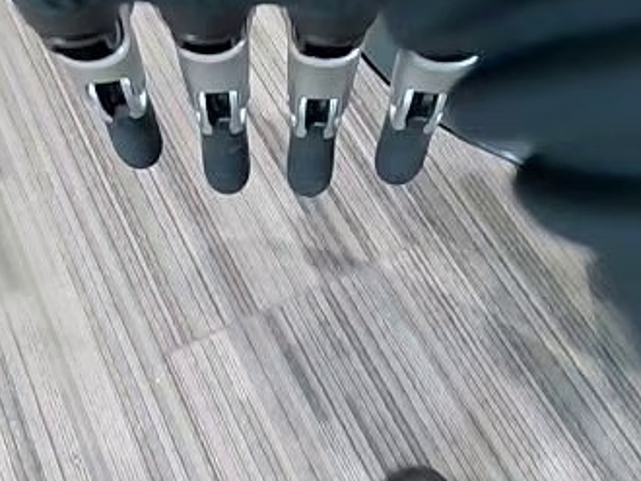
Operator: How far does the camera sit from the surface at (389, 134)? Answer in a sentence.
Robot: In camera coordinates, the surface at (389, 134) has a depth of 14.8 centimeters.
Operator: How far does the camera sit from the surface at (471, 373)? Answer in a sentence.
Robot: In camera coordinates, the surface at (471, 373) has a depth of 60.4 centimeters.
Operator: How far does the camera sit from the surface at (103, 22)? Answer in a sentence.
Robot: In camera coordinates, the surface at (103, 22) has a depth of 8.5 centimeters.
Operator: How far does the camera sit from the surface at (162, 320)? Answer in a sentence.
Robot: In camera coordinates, the surface at (162, 320) has a depth of 58.9 centimeters.
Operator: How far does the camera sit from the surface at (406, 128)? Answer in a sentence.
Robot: In camera coordinates, the surface at (406, 128) has a depth of 13.4 centimeters.
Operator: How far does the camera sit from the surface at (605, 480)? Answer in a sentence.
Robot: In camera coordinates, the surface at (605, 480) has a depth of 57.8 centimeters.
